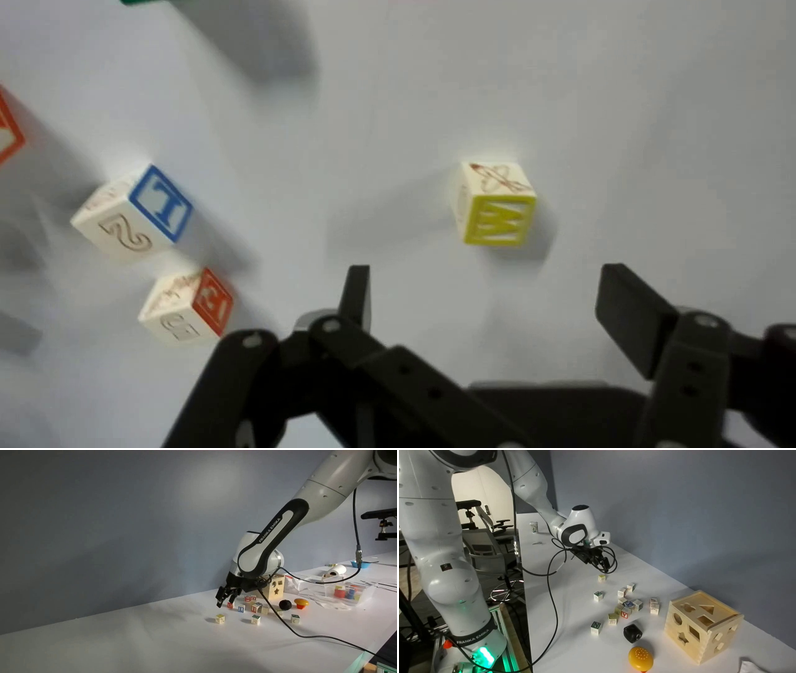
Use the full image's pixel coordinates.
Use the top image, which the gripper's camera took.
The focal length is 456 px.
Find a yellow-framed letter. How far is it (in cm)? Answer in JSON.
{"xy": [500, 208], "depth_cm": 21.5}
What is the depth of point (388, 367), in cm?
9.3
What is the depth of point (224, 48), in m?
0.19
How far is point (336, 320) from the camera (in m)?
0.12
